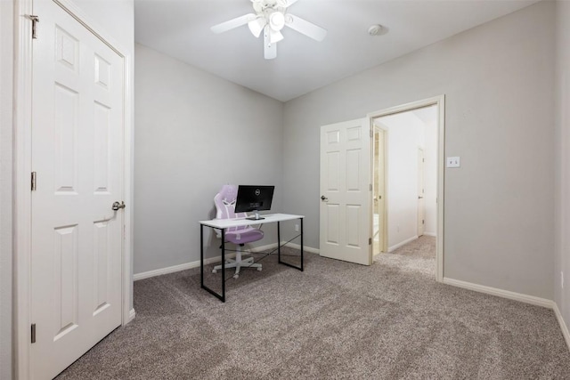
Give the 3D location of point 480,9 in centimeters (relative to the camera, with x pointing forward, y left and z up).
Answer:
(226, -186, 172)

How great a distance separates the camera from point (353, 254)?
351 centimetres

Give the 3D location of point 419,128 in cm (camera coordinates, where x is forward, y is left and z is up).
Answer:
(549, -311, 142)

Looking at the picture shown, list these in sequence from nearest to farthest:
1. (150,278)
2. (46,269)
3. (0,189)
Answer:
(0,189)
(46,269)
(150,278)

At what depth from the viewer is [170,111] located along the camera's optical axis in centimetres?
308

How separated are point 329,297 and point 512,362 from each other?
4.31ft

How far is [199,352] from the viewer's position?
1539 mm

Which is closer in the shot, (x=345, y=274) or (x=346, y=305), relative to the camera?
(x=346, y=305)

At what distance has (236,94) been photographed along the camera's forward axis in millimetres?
3836

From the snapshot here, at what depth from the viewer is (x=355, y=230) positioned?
3496 mm

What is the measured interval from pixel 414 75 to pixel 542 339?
279cm

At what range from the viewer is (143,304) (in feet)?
7.15

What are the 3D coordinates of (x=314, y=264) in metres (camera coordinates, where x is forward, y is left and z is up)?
(3.42, -0.43, -1.08)

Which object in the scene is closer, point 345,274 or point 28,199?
point 28,199

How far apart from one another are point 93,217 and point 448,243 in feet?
11.0

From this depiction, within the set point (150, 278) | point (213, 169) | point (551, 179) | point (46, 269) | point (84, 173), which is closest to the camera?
point (46, 269)

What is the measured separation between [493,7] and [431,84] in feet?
2.54

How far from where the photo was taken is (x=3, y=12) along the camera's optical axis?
3.55 feet

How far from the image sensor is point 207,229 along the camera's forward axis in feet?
11.4

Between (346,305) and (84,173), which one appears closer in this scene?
(84,173)

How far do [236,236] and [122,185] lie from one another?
4.51 feet

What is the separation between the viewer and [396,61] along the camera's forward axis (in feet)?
10.1

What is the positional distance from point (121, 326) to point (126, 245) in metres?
0.62
